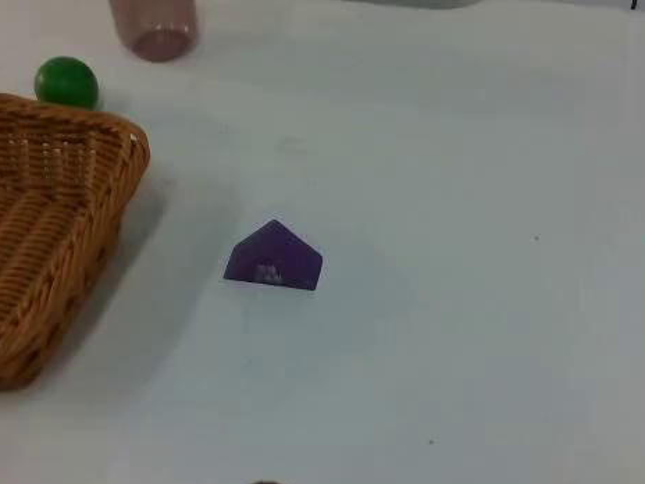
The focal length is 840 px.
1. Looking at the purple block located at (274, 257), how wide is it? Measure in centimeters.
about 3.7 cm
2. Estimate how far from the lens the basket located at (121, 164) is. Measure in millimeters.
about 495 mm
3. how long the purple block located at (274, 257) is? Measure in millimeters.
about 54 mm
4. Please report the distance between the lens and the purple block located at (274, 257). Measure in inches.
about 19.7 in
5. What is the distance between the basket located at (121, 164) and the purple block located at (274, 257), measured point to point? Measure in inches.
about 4.1 in
